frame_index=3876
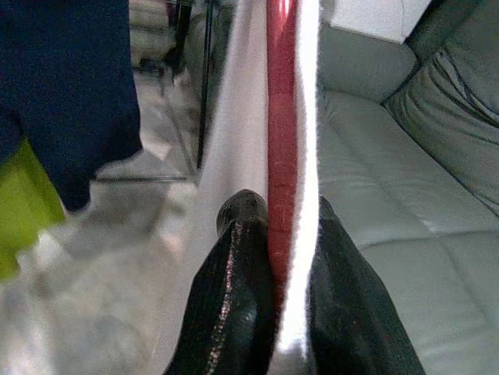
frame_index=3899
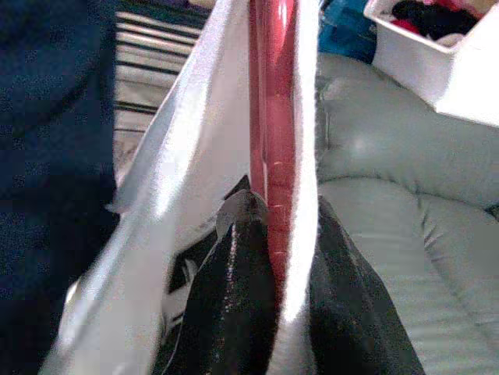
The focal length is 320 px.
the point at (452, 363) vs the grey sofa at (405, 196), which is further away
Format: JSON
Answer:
{"value": "grey sofa at (405, 196)"}
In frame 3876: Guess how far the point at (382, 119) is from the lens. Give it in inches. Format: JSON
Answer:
{"value_in": 38.3}
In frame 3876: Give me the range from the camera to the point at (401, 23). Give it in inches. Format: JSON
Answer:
{"value_in": 40.7}
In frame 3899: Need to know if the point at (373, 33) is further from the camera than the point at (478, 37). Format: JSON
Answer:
{"value": true}
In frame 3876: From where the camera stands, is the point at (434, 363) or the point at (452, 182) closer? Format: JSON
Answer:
{"value": "point at (434, 363)"}
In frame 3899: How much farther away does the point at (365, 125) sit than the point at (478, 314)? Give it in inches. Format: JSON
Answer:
{"value_in": 5.3}
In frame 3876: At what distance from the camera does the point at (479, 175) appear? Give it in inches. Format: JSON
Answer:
{"value_in": 33.9}
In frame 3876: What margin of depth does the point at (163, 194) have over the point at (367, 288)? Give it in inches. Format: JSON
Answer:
{"value_in": 39.2}
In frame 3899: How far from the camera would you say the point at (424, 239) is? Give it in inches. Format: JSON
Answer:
{"value_in": 22.9}
